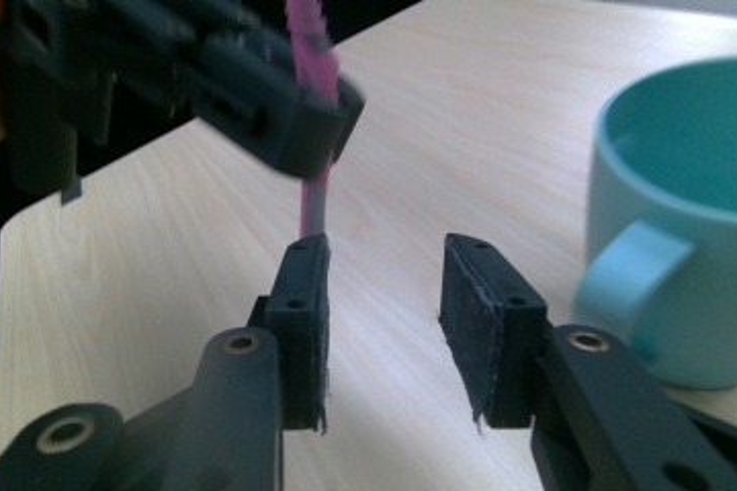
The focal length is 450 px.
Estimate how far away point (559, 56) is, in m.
0.38
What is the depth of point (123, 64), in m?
0.11
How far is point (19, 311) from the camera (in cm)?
33.1
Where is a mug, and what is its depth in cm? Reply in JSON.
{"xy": [680, 322], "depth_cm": 14.8}
